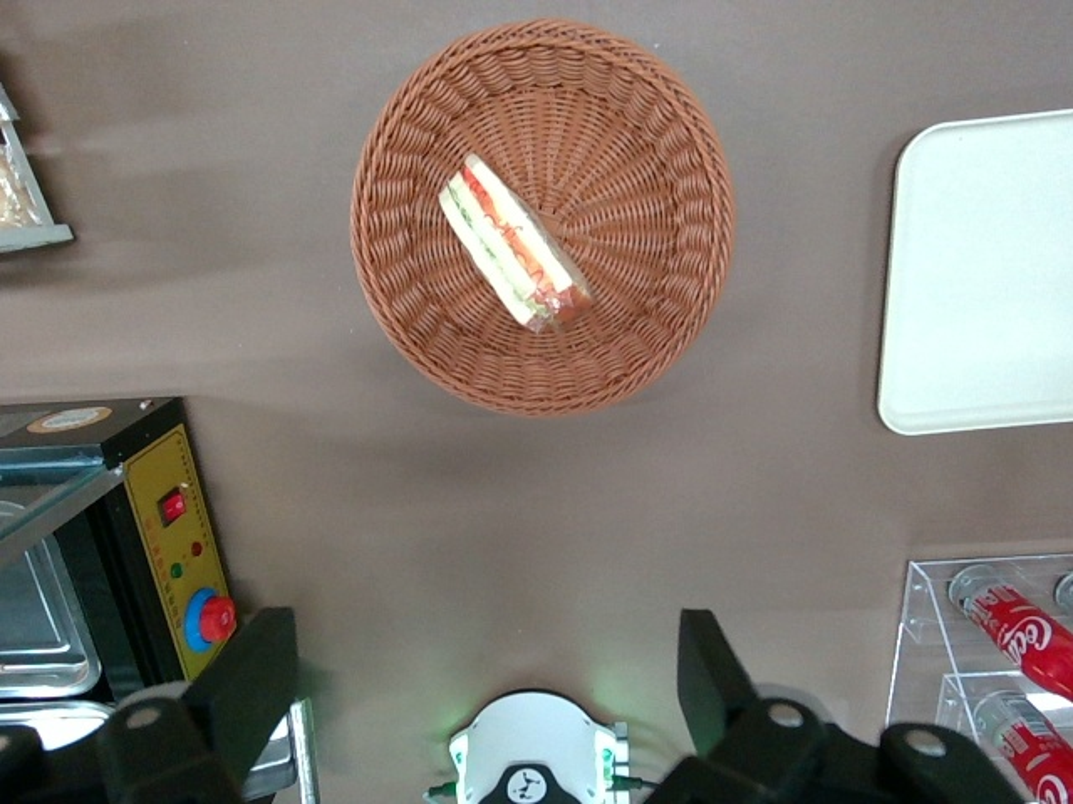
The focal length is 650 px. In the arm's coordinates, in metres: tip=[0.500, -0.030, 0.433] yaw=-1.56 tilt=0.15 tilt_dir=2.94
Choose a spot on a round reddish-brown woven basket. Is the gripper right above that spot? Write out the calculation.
Round reddish-brown woven basket: at (582, 121)
Where the gripper would land: (539, 317)
Error right in the image ≈ 0.036 m
Error up in the image ≈ 0.158 m
Image right, in the arm's axes = (cos(yaw), sin(yaw)) = (cos(-1.56), sin(-1.56)) = (0.011, -1.000)
Image up, in the arm's axes = (-sin(yaw), cos(yaw)) = (1.000, 0.011)
Move = error right × image right + error up × image up = 0.036 × (0.011, -1.000) + 0.158 × (1.000, 0.011) = (0.158, -0.034) m
Target = tip + move = (0.500, -0.030) + (0.158, -0.034) = (0.658, -0.064) m
Length of the move = √(0.158² + (-0.034)²) = 0.162 m
Lined up (within 0.02 m)? 0.162 ≥ 0.02, so no
